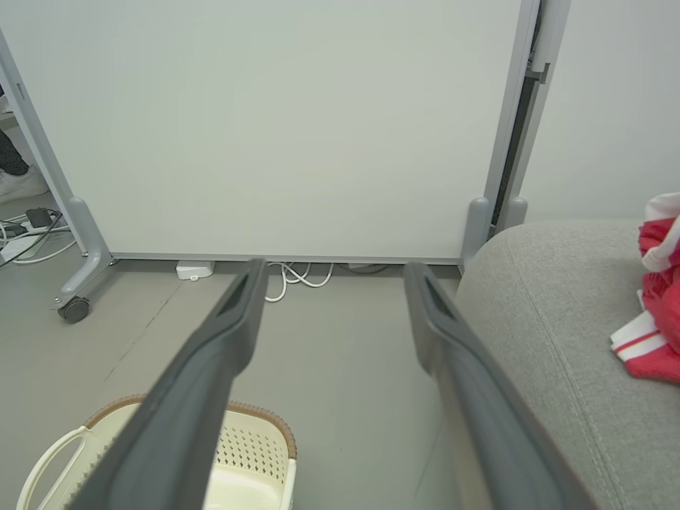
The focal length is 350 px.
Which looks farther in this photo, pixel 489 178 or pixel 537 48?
pixel 489 178

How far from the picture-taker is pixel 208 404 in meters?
0.07

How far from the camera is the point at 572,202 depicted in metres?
0.74

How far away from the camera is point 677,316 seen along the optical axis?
0.23 m

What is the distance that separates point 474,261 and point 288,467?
14.08 inches

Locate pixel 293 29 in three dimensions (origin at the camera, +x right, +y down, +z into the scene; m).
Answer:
(-0.082, -0.393, 0.593)

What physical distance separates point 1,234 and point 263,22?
123.3 cm

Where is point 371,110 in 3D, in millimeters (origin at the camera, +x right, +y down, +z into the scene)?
(59, -277, 662)

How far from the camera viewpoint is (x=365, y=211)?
0.79 meters

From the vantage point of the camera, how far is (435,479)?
523 millimetres

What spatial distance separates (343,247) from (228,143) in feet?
1.15

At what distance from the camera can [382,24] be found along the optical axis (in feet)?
1.90

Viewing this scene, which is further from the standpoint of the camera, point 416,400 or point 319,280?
point 319,280

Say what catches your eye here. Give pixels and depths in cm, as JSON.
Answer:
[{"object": "seat", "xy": [561, 341], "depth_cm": 30.0}]

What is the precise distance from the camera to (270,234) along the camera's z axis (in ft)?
2.78

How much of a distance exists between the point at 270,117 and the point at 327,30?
7.52 inches

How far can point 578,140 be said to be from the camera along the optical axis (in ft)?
2.17
